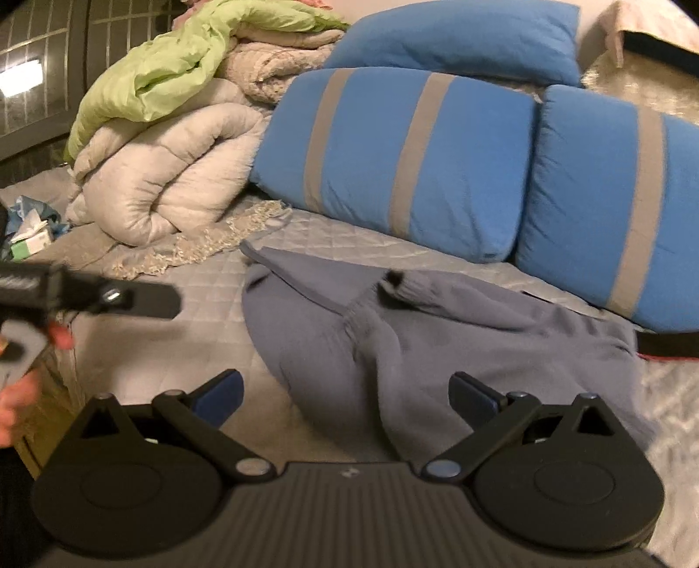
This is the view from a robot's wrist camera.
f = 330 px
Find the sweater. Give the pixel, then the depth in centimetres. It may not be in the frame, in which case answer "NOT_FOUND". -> (437, 349), 27.4 cm
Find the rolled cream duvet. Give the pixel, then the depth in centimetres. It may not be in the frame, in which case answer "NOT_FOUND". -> (166, 175), 55.6 cm
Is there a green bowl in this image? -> nope
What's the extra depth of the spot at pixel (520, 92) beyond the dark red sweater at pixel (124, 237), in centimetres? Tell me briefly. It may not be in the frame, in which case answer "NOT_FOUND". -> NOT_FOUND
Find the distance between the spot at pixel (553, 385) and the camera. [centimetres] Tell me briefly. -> Somewhere near 18.7 cm.
